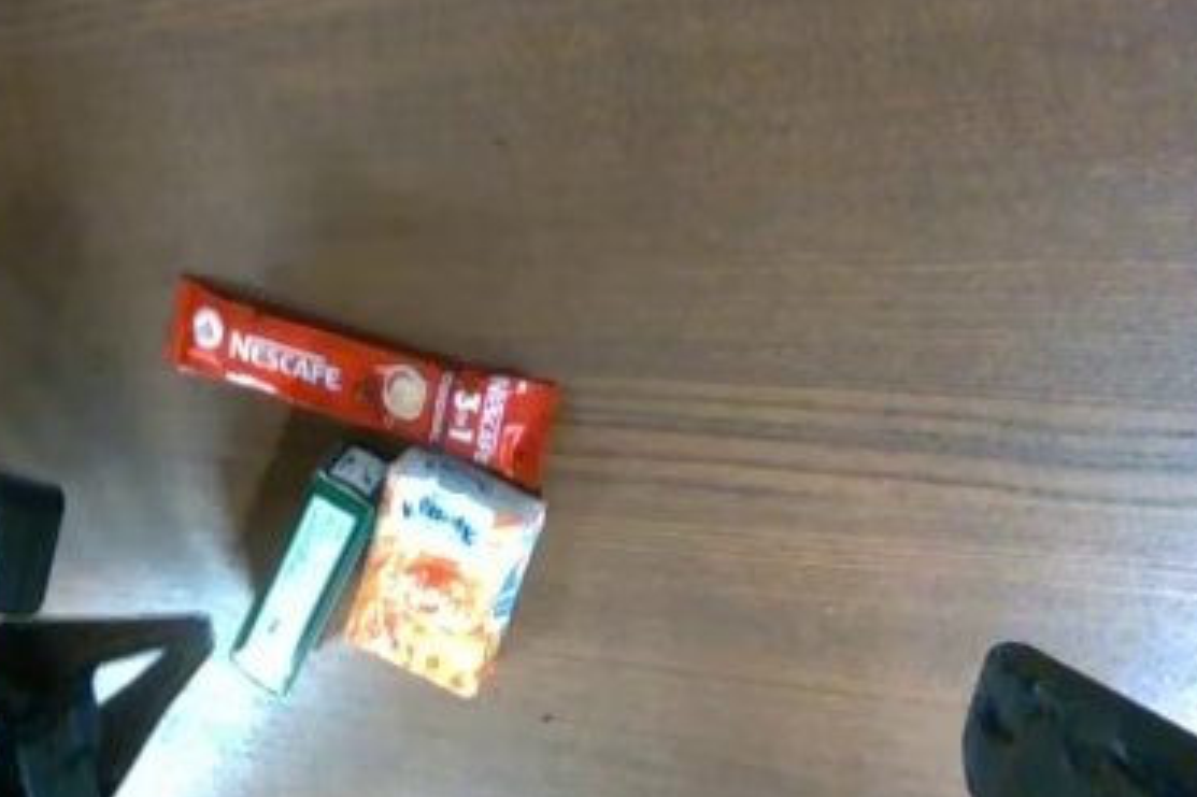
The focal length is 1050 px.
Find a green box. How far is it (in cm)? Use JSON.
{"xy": [324, 553], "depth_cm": 36.6}
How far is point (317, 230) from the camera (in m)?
0.38
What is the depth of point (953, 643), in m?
0.32
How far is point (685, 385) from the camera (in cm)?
33.7
